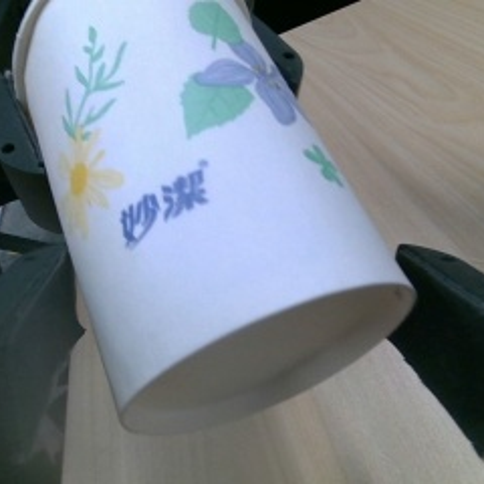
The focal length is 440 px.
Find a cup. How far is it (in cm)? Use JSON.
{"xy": [245, 287], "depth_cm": 5.8}
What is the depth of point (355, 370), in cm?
16.8
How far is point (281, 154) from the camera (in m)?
0.068
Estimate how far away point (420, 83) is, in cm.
28.8
